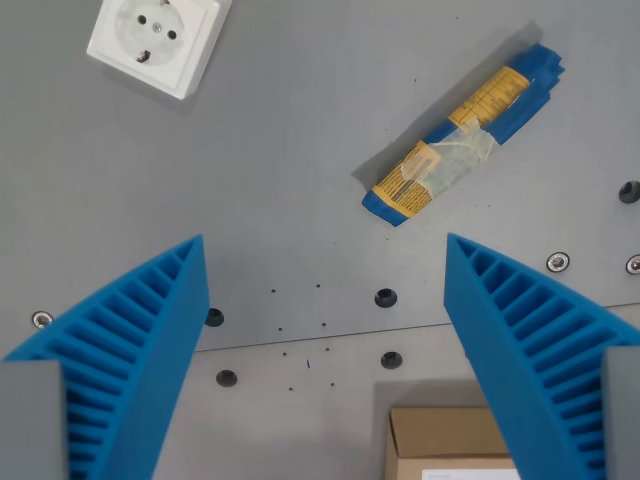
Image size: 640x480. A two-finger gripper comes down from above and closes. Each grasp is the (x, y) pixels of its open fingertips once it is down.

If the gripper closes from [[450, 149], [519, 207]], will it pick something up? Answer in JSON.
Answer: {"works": false, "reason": "finger_hits_object"}

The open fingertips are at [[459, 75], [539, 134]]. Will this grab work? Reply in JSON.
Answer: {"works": true}

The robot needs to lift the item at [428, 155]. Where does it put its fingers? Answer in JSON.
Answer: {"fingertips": [[431, 107], [488, 167]]}

